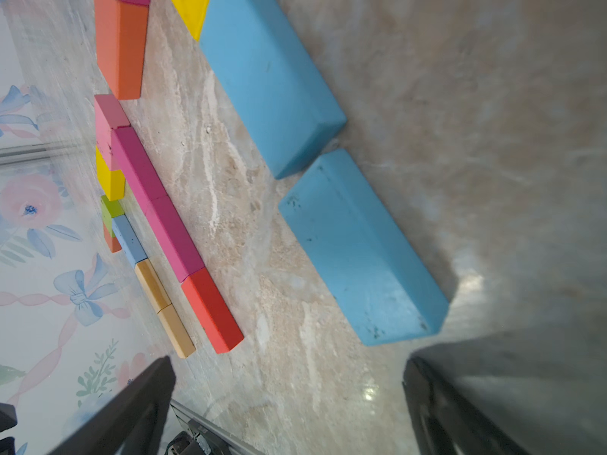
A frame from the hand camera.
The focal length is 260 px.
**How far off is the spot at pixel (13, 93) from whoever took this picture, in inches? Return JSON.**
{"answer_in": 20.4}

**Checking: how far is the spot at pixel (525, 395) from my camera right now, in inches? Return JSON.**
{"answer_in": 3.0}

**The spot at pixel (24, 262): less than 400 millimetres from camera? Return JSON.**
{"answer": false}

